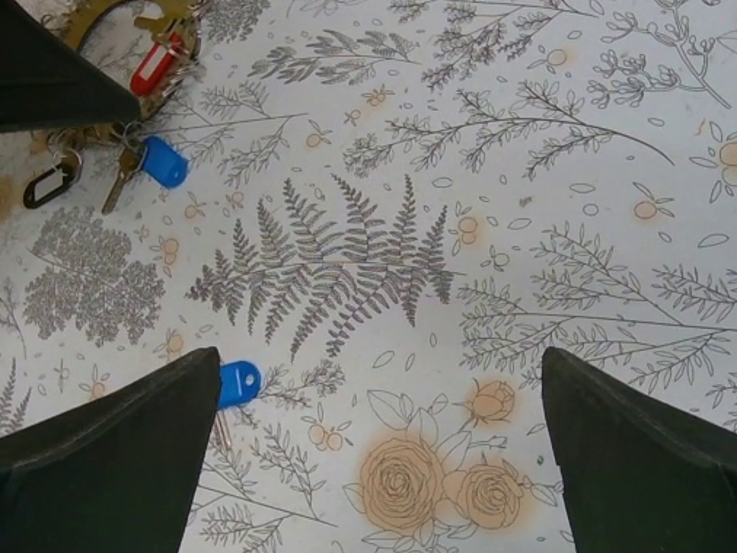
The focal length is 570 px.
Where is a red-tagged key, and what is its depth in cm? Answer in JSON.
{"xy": [160, 56], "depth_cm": 37.1}
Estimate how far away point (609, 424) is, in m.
0.104
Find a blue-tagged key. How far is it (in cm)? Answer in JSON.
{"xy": [239, 376], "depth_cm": 30.1}
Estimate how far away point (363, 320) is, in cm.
28.4
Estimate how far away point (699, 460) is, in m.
0.077
